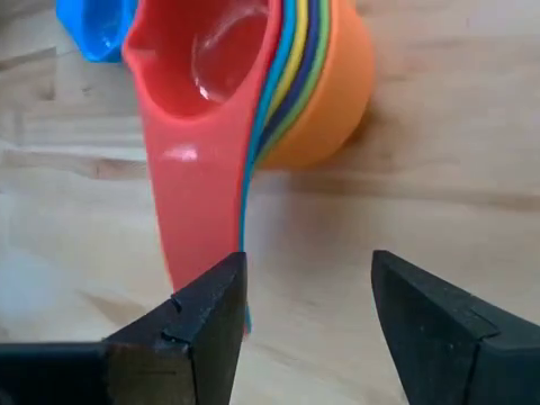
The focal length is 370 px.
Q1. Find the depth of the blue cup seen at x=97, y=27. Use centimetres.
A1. 24.0

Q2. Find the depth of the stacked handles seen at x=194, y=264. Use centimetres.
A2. 12.0

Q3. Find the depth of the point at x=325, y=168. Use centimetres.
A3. 16.6

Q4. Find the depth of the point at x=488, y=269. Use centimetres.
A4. 12.9

